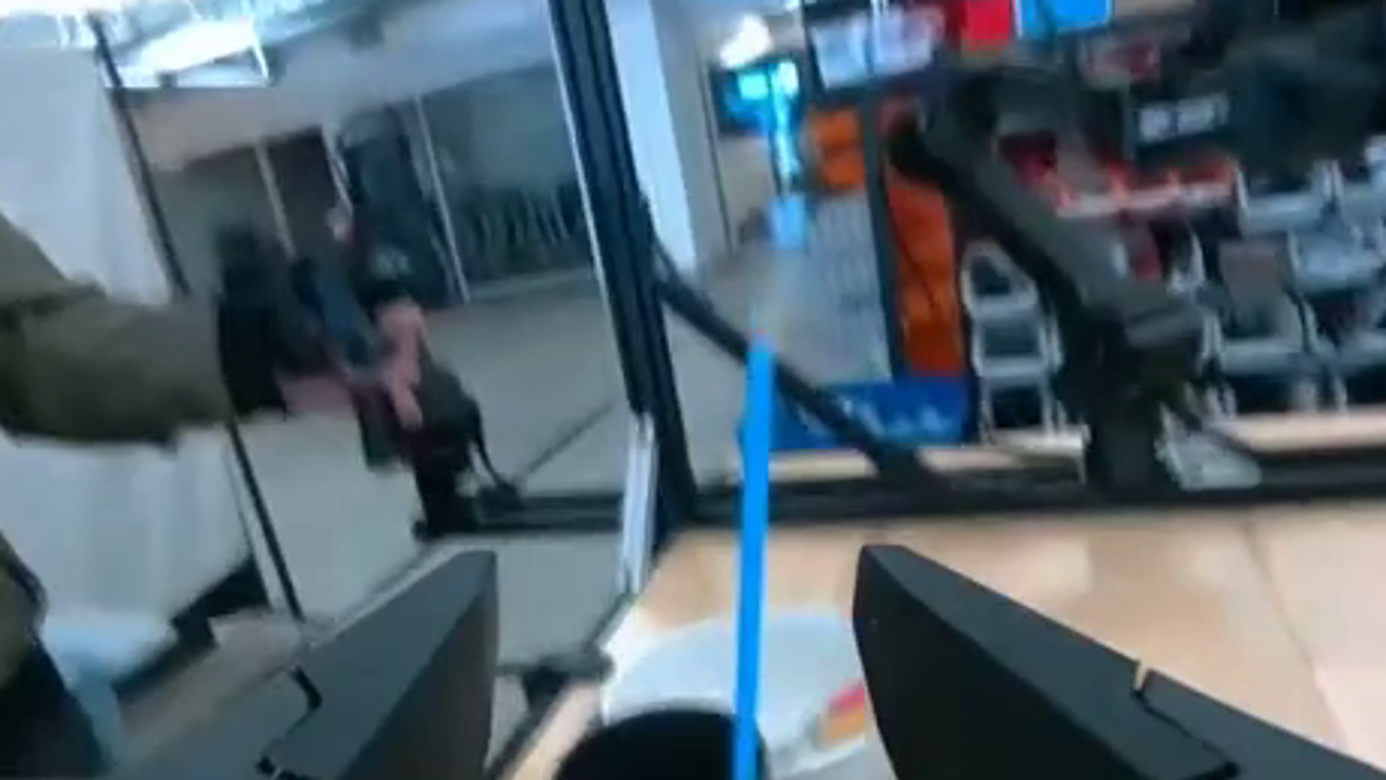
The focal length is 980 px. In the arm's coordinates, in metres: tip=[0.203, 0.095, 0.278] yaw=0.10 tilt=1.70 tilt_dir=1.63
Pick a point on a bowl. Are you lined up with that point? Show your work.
Bowl: pixel (833, 778)
Where the gripper would land if lowered straight down: below the image
Gap right in the image: about 0.049 m
Gap up in the image: about 0.269 m
Image right, in the arm's axes = (cos(yaw), sin(yaw)) = (cos(0.10), sin(0.10)) = (0.995, 0.100)
Image up, in the arm's axes = (-sin(yaw), cos(yaw)) = (-0.100, 0.995)
Move = gap right * image right + gap up * image up = 0.049 * (0.995, 0.100) + 0.269 * (-0.100, 0.995) = (0.022, 0.273) m
New position = tip + move = (0.203, 0.095) + (0.022, 0.273) = (0.225, 0.368) m
Distance to move = sqrt(0.022^2 + 0.273^2) = 0.274 m
Lined up (within 0.02 m)? 0.274 >= 0.02, so no
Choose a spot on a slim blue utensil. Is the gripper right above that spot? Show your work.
Slim blue utensil: pixel (760, 402)
Where the gripper would land if lowered straight down: below the image
Gap right in the image: about 0.038 m
Gap up in the image: about 0.179 m
Image right, in the arm's axes = (cos(yaw), sin(yaw)) = (cos(0.10), sin(0.10)) = (0.995, 0.100)
Image up, in the arm's axes = (-sin(yaw), cos(yaw)) = (-0.100, 0.995)
Move = gap right * image right + gap up * image up = 0.038 * (0.995, 0.100) + 0.179 * (-0.100, 0.995) = (0.020, 0.182) m
New position = tip + move = (0.203, 0.095) + (0.020, 0.182) = (0.223, 0.277) m
Distance to move = sqrt(0.020^2 + 0.182^2) = 0.183 m
Lined up (within 0.02 m)? 0.183 >= 0.02, so no
